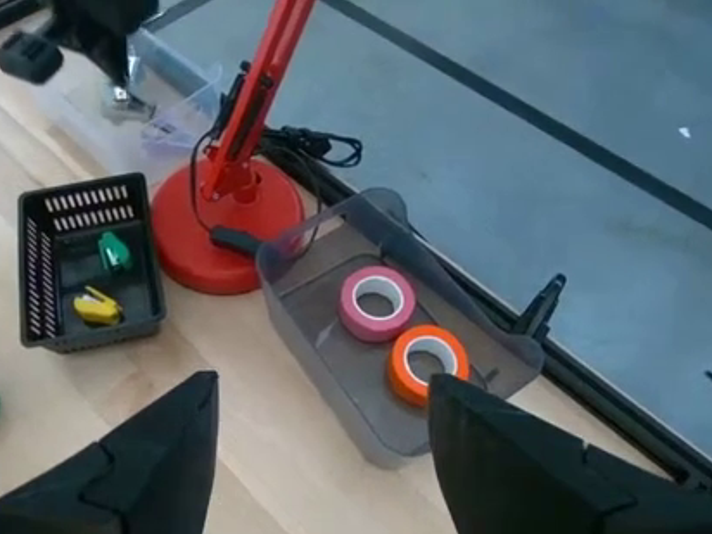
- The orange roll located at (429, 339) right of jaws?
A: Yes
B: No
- A
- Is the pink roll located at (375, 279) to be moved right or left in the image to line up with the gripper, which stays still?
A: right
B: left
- B
